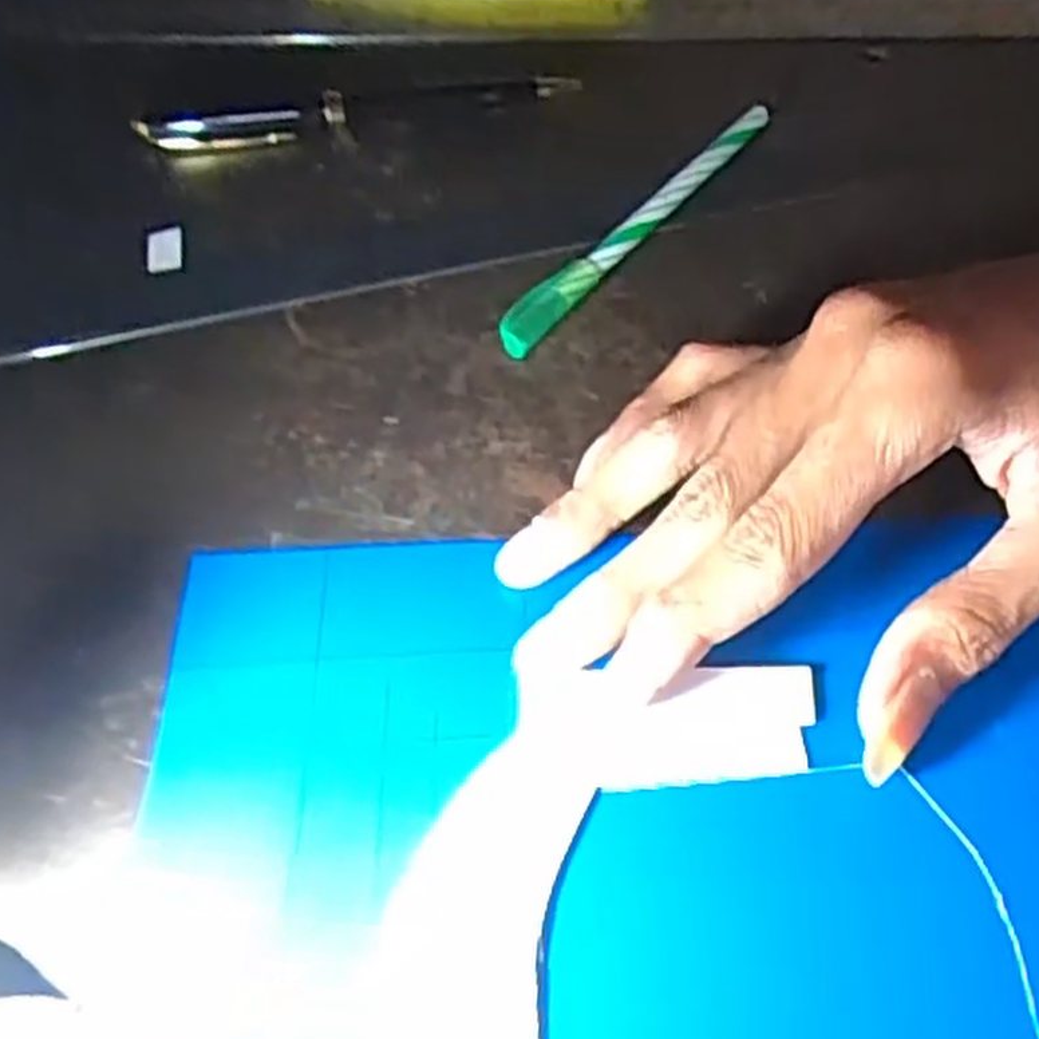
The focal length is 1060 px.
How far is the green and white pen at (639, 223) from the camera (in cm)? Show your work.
Opposite edges: (502, 349), (757, 104)
True size across the line of sight ≈ 10.6 cm
Size in pixels = √((757 - 502)² + (349 - 104)²) = 354 px
Distance = focal length · true size / size in pixels = 1060 · 10.6 / 354 = 31.7 cm
